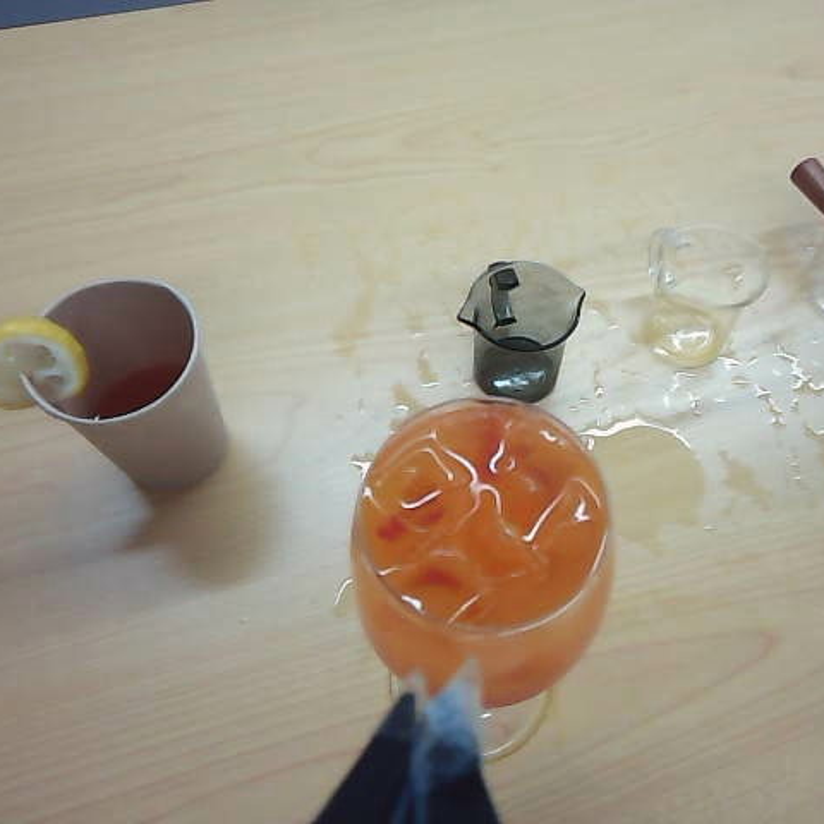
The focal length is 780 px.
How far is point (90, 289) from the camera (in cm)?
35.5
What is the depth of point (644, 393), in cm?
45.2
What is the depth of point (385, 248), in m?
0.497
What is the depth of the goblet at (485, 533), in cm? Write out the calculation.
True size ≈ 7.0 cm
Edge pixels: (459, 668), (512, 402)
Size in pixels = sqrt((512 - 459)^2 + (668 - 402)^2) = 271 px
Distance = focal length * true size / size in pixels = 780 * 7.0 / 271 = 20.1 cm
